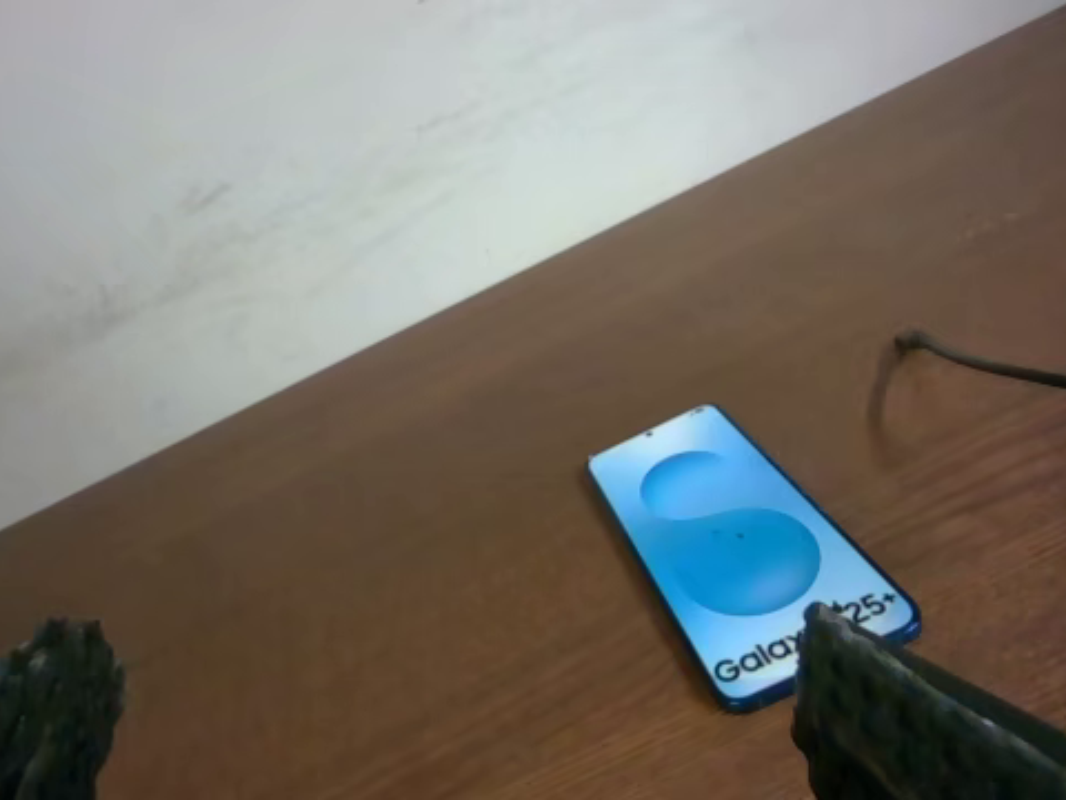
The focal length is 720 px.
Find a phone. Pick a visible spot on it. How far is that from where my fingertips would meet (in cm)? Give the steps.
Where the fingertips would meet: pixel (453, 656), depth ≈ 9.5 cm
Phone: pixel (742, 547), depth ≈ 29.7 cm
Ahead = object depth − fingertip depth = 29.7 − 9.5 = 20.2 cm
Right of the fingertips ≈ 11.7 cm
Down from the fingertips ≈ 2.7 cm
Total distance = √(ahead² + right² + down²) = √(20.2² + 11.7² + 2.7²) = 23.5 cm
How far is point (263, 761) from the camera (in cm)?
31.7
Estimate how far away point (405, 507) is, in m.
0.426
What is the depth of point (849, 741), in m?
0.083
